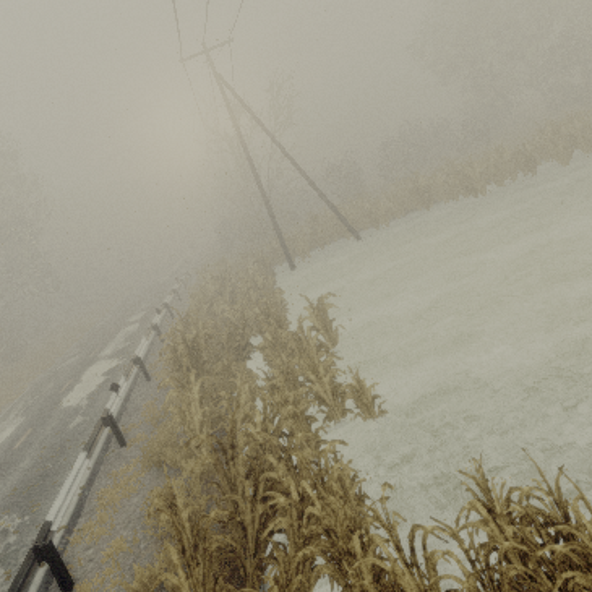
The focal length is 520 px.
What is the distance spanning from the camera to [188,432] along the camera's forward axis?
1056cm

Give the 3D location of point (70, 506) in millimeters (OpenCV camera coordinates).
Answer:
(-4810, 4397, 10928)

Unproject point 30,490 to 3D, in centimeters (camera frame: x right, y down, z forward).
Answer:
(-653, 470, 1243)

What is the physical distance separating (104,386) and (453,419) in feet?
44.2

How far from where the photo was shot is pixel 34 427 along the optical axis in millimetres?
17537

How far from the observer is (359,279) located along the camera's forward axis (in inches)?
837

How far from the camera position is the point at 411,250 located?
72.2 feet

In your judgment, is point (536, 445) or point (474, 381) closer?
point (536, 445)

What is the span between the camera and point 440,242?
69.8 ft

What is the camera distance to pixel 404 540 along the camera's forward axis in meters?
7.74

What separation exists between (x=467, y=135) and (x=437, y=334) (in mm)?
28866

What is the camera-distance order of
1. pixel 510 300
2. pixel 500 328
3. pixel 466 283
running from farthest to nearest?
pixel 466 283 → pixel 510 300 → pixel 500 328

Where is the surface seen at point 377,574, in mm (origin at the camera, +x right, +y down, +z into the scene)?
(755, 2817, 5961)

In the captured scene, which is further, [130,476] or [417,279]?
[417,279]

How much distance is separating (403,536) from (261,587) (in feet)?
6.64

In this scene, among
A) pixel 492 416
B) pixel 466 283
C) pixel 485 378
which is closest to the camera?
pixel 492 416

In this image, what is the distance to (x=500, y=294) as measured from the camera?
1446 cm

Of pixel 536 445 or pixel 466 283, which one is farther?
pixel 466 283

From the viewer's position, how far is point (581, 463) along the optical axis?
7917mm

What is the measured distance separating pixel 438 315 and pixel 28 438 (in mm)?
13316
